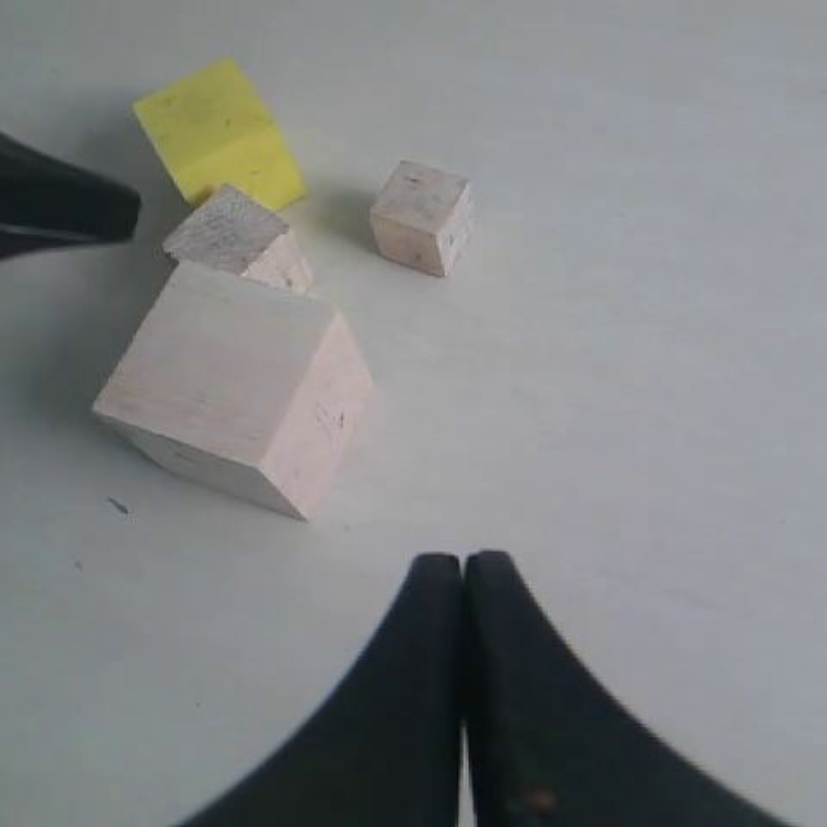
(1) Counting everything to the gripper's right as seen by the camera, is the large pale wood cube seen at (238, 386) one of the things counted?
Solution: no
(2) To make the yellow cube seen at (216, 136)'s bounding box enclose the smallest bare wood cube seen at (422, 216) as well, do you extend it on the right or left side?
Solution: right
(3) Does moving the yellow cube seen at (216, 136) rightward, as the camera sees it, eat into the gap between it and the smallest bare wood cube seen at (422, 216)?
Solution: yes
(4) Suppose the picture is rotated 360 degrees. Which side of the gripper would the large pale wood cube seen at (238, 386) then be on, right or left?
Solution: left
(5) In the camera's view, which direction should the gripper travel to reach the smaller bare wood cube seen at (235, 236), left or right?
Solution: left
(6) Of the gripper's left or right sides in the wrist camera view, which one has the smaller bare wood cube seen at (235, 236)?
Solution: left
